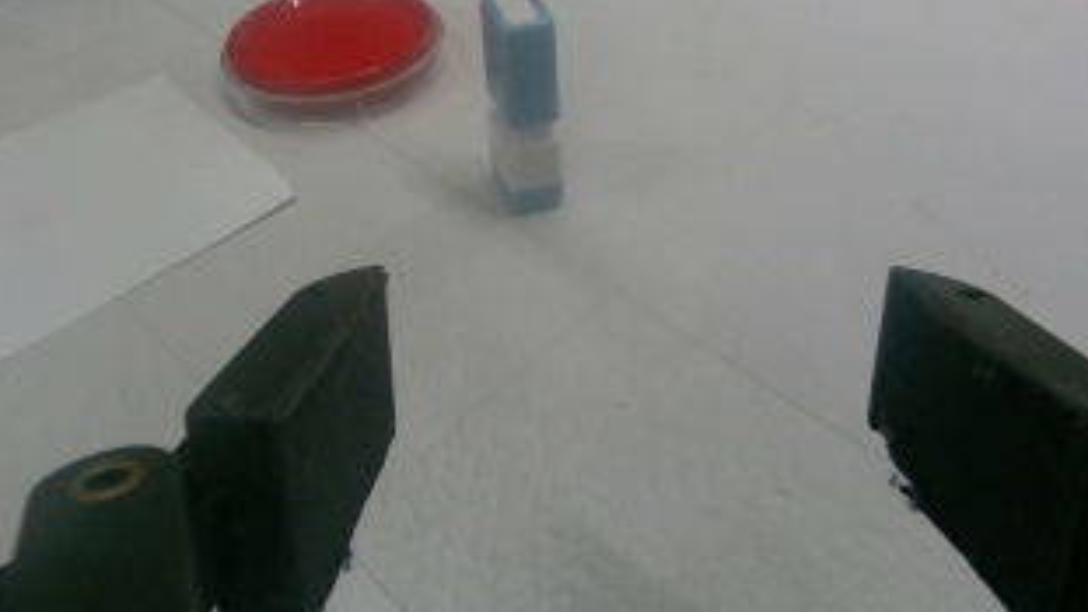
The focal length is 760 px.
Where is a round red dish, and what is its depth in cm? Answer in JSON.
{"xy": [334, 47], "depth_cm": 27.4}
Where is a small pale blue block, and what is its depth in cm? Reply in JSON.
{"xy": [519, 22], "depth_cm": 18.7}
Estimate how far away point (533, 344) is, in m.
0.194
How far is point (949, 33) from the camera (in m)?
0.296
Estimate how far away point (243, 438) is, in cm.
6.6
